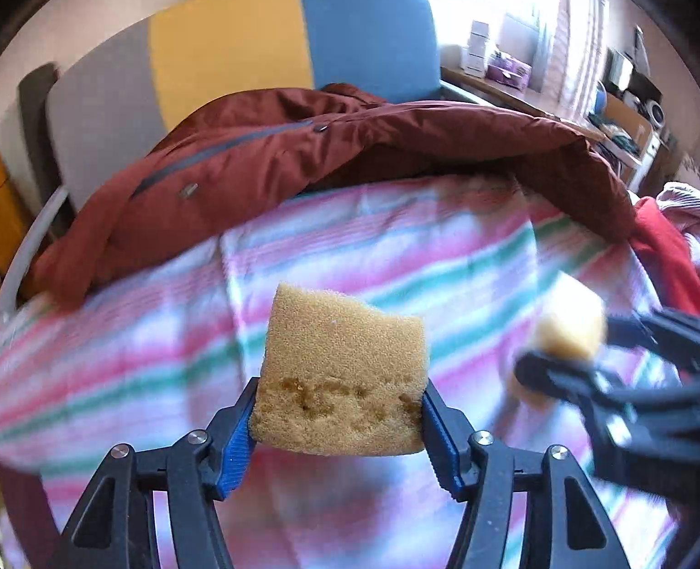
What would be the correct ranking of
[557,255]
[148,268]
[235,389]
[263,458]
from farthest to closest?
[557,255]
[148,268]
[235,389]
[263,458]

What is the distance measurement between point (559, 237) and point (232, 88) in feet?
2.268

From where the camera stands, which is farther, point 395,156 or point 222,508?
point 395,156

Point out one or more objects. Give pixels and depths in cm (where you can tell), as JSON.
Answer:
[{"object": "striped bedsheet", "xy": [391, 244], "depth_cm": 20.2}, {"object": "tan sponge", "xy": [341, 353], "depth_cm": 8.9}, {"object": "cluttered desk", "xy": [625, 137]}]

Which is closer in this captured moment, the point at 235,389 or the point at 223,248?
the point at 235,389

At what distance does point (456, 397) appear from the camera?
13.5cm

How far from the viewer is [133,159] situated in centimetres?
50.6

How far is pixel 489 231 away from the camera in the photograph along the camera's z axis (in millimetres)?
216

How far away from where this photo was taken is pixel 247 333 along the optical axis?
15.4 cm

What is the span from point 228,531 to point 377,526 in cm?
7.4

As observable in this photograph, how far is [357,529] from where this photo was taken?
0.302 feet

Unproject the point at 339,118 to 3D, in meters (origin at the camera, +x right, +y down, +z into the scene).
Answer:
(-0.008, -0.150, 0.222)

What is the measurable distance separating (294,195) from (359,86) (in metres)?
0.566

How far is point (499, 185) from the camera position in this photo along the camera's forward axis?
26.0 centimetres

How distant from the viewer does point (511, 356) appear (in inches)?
5.78

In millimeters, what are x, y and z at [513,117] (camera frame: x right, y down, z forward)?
(153, -159, 195)

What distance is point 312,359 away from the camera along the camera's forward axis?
0.289 feet

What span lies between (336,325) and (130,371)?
0.499 ft
